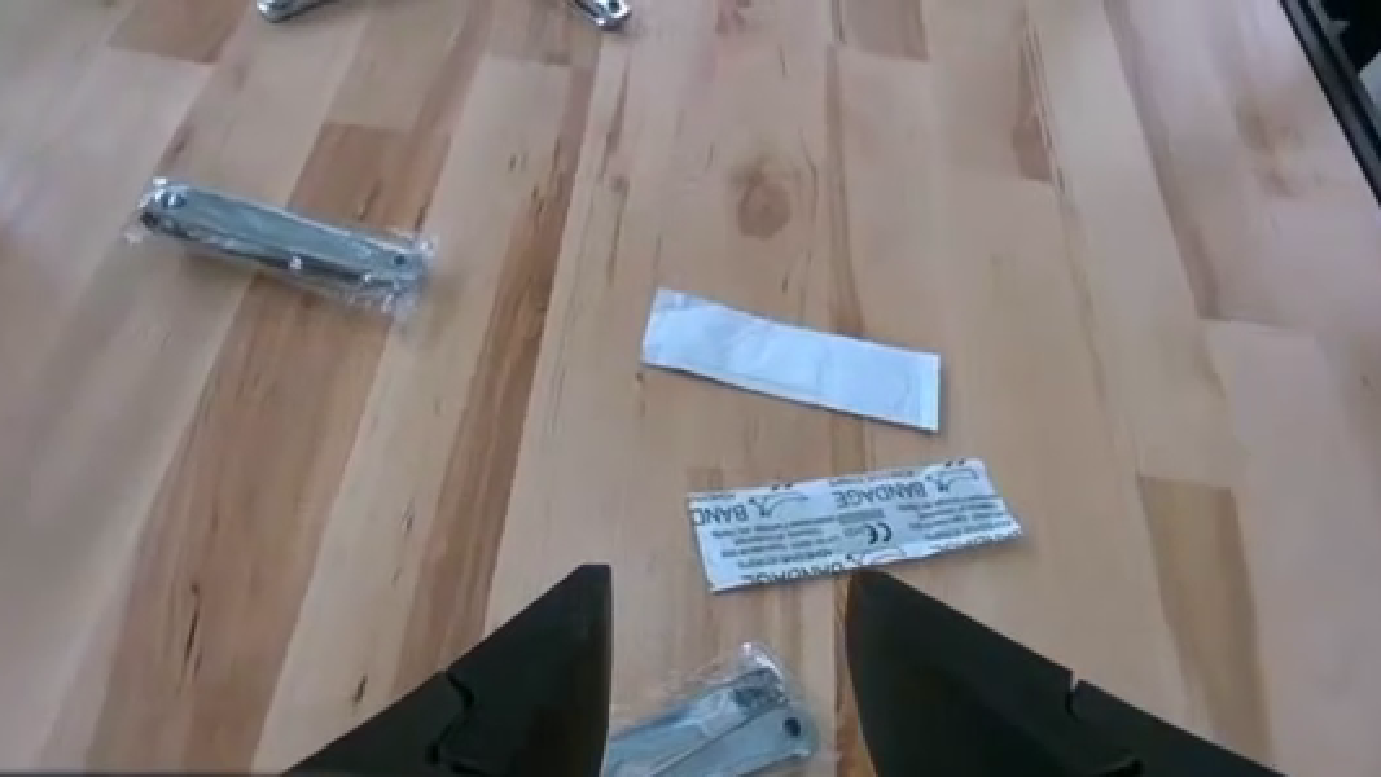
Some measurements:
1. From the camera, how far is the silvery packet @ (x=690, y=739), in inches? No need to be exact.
8 in
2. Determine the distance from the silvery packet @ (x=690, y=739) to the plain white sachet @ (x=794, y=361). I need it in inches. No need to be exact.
5 in
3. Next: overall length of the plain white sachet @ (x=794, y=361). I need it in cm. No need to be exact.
9 cm
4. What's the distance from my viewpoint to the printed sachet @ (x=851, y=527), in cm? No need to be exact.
23 cm
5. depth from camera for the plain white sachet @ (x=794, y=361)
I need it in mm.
256 mm
